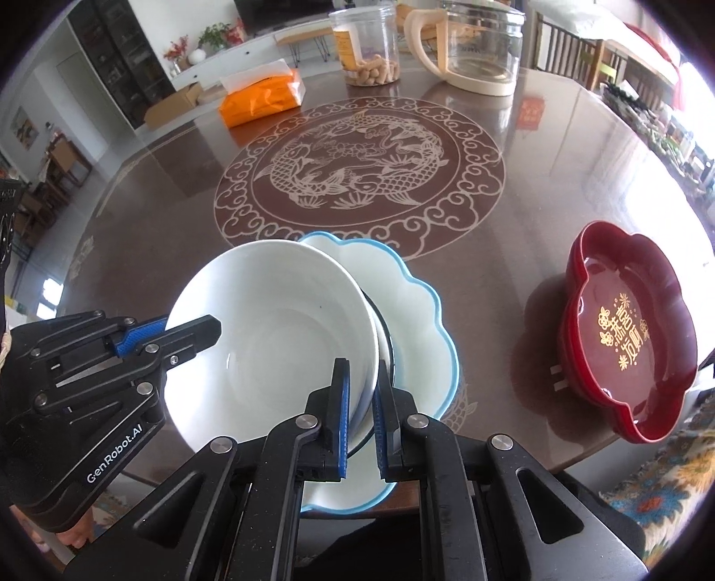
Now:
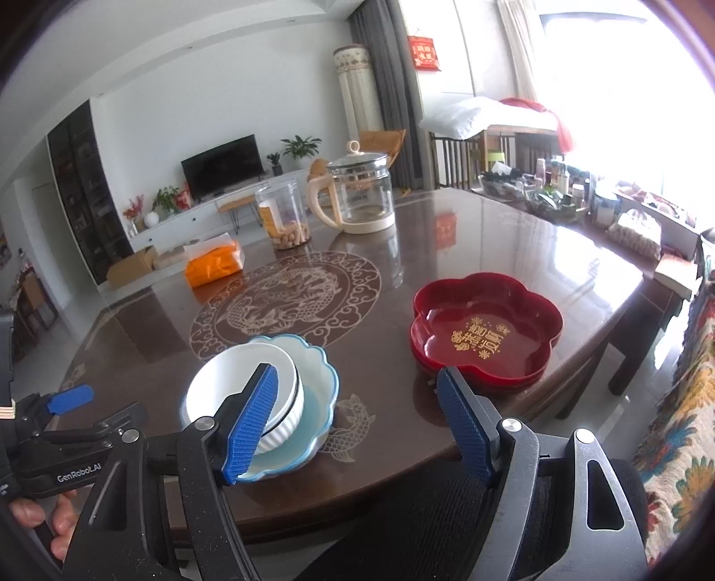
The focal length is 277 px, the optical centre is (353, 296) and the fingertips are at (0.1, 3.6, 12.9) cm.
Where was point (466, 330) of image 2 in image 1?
[614, 312]
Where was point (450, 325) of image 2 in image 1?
[599, 294]
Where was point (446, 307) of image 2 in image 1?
[600, 260]
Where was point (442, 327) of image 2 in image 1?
[592, 292]
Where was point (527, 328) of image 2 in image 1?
[661, 340]
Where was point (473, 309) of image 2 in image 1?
[622, 277]
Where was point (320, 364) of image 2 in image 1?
[429, 322]
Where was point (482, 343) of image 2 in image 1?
[625, 343]
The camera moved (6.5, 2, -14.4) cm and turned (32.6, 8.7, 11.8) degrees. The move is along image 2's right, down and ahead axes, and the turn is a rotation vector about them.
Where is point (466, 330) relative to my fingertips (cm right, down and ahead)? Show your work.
Same point in image 1: (614, 312)
Lens distortion: too large to triangulate
Depth ≈ 30.5 cm
Right of the camera ≈ 13.3 cm
Down from the camera ≈ 4.1 cm
Offset = (right, down, depth) - fingertips = (13.3, 4.1, 30.5) - (0.1, 3.6, 12.9) = (13.2, 0.5, 17.6) cm
Would closing now pinch that exact spot? no
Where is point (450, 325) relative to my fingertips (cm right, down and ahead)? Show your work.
Same point in image 1: (599, 294)
Lens distortion: too large to triangulate
Depth ≈ 31.8 cm
Right of the camera ≈ 11.7 cm
Down from the camera ≈ 3.5 cm
Offset = (right, down, depth) - fingertips = (11.7, 3.5, 31.8) - (0.1, 3.6, 12.9) = (11.6, -0.1, 18.9) cm
Would closing now pinch that exact spot? no
